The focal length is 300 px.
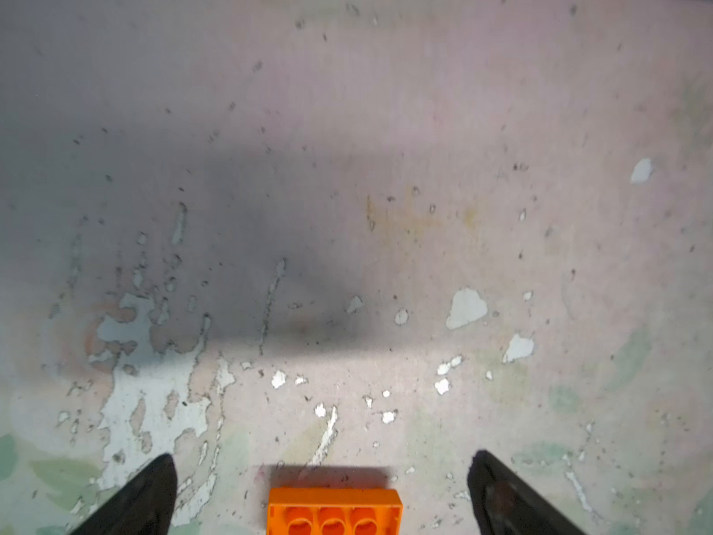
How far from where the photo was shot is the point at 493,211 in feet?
0.49

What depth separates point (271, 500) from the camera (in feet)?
0.43

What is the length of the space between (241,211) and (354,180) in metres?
0.05

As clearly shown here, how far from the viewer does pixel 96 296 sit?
4.52 inches

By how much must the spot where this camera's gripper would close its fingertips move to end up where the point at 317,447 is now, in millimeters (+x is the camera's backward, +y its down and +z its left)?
(-54, 26, 8)

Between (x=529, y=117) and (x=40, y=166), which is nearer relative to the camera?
(x=40, y=166)

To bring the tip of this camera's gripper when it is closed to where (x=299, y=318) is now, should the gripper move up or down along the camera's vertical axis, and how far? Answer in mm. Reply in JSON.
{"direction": "up", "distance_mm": 36}

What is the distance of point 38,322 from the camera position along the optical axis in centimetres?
11.1

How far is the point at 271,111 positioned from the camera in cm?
12.4

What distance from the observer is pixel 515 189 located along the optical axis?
15.0cm

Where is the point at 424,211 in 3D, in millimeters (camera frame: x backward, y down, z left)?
(-142, -22, -29)

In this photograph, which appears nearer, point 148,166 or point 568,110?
point 148,166

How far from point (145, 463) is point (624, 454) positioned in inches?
10.10

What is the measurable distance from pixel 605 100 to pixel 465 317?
10.9cm

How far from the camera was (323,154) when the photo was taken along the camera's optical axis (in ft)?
0.43

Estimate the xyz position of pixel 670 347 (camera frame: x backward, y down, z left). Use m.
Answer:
(-0.179, 0.040, -0.165)

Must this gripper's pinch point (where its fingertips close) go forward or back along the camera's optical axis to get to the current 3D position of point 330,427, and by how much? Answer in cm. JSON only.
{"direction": "forward", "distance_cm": 5.4}

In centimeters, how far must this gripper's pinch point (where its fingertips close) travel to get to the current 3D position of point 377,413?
6.3

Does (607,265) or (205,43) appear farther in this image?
(607,265)

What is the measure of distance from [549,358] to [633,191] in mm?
83

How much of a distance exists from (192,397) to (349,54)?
0.506 ft

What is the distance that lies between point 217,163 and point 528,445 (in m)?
0.20

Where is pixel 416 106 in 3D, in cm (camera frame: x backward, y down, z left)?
(-13.6, -6.3, -2.4)

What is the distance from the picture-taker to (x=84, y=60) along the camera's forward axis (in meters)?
0.11

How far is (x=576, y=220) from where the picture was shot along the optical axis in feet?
0.52
